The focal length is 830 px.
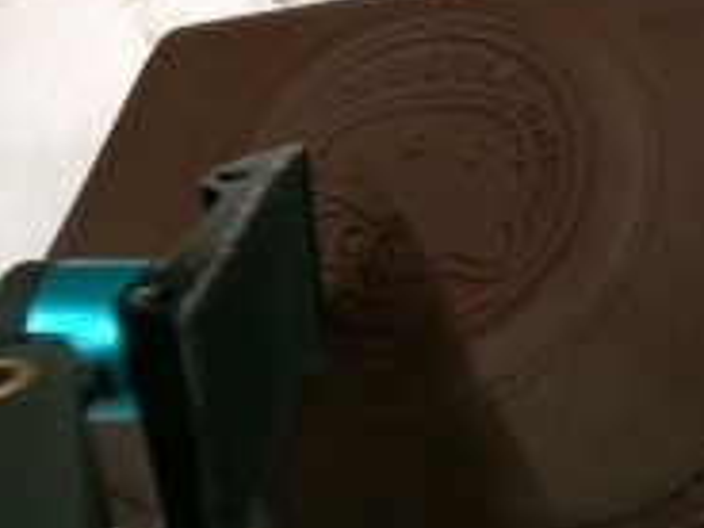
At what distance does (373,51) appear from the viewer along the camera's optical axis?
4.41 inches

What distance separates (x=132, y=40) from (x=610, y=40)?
0.401 feet

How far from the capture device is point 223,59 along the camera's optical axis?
5.19 inches

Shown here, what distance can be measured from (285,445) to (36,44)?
0.145 meters

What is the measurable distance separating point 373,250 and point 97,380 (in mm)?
33

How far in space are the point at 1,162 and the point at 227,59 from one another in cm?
7.8

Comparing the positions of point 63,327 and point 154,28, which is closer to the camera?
point 63,327

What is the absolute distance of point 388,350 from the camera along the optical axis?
9.1 centimetres

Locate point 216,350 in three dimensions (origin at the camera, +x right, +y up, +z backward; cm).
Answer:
(-1.1, -0.7, -7.5)

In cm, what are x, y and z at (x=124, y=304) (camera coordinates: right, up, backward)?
(-1.8, -0.3, -7.2)

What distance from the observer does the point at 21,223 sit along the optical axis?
17.5cm

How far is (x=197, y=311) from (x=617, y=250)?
4.2 cm

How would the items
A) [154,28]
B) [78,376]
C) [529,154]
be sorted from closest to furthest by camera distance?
1. [78,376]
2. [529,154]
3. [154,28]

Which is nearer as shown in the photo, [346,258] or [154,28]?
[346,258]

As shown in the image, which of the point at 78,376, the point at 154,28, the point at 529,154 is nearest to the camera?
the point at 78,376

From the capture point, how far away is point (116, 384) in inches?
3.16

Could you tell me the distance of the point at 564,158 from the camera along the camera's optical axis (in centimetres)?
9.1

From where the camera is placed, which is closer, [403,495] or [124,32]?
[403,495]

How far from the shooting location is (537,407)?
80 millimetres

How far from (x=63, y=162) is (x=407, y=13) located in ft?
0.306

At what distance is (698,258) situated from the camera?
0.080 meters

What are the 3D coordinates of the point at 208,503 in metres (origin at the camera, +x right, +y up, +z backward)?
(-0.012, -0.021, -0.075)

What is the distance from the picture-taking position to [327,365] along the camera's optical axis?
0.094 m
